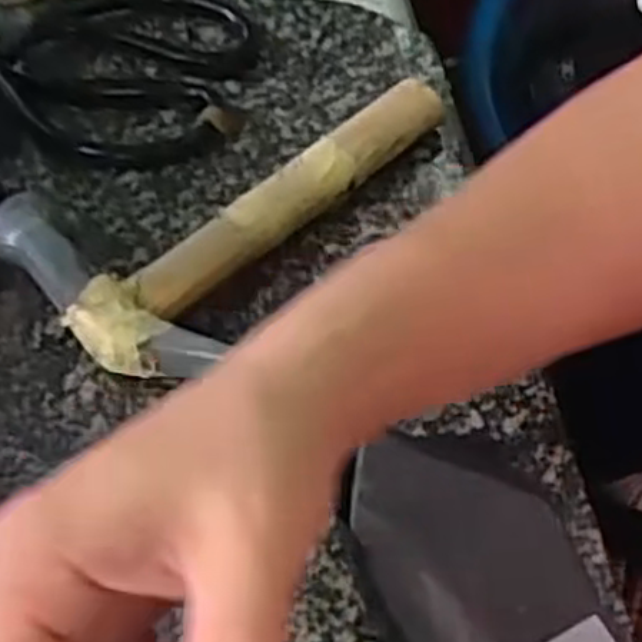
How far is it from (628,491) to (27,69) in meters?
0.357

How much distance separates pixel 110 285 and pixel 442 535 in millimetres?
146

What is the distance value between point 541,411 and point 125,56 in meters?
0.260

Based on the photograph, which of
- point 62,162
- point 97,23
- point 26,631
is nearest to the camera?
point 26,631

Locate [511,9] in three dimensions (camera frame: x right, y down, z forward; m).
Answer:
(0.160, -0.261, 0.853)

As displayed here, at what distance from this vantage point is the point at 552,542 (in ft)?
1.076

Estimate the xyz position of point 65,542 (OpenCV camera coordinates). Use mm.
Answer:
(-50, 44, 205)

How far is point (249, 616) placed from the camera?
19.9 cm

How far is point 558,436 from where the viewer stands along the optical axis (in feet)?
1.161

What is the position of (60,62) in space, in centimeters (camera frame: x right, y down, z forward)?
(-11.7, -11.7, 47.9)

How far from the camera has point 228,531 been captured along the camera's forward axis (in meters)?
0.204

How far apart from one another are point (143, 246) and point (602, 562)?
0.215 metres

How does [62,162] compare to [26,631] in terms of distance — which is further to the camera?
[62,162]

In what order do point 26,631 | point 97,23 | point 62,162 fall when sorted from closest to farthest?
point 26,631 → point 62,162 → point 97,23

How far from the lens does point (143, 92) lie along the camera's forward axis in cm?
46.7

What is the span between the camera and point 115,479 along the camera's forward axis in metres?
0.209

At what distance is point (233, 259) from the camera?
38.6cm

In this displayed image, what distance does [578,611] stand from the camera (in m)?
0.310

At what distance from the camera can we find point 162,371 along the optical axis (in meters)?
0.364

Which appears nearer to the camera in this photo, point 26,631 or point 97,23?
point 26,631

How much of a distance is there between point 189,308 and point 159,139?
0.104 meters
